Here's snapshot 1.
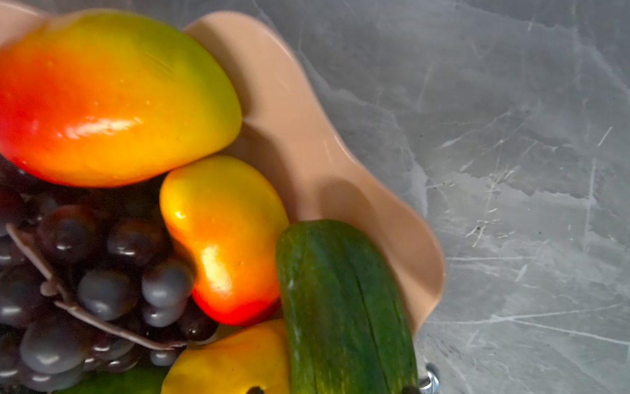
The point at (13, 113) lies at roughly 10.7 cm from the camera.
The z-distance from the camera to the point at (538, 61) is 17.0 cm.
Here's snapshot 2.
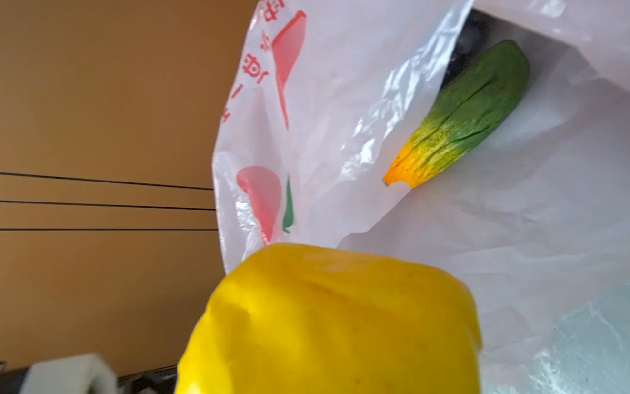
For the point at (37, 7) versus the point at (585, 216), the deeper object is the point at (37, 7).
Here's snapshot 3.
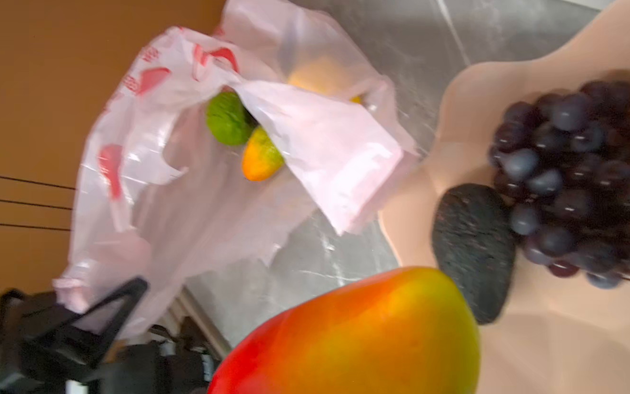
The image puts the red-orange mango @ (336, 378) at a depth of 6.7 cm.
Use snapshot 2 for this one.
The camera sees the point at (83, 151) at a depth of 45.2 cm.
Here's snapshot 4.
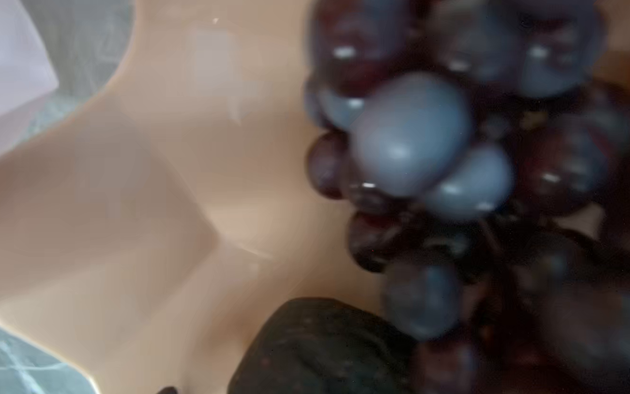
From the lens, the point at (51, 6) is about 14.5 cm away.
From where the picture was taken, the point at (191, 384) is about 9.7 cm away.
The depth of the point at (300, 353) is 7.4 cm.
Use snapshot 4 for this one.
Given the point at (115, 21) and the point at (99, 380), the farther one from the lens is the point at (115, 21).
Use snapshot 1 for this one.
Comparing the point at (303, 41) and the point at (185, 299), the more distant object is the point at (303, 41).
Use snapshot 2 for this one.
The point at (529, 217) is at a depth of 21.7 cm.
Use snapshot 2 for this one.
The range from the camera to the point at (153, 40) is 43.8 cm.
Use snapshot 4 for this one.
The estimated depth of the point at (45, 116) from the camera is 15.0 cm.
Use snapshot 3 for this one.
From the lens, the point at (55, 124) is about 56.1 cm away.
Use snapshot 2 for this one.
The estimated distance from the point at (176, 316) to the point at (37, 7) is 47.0 cm.
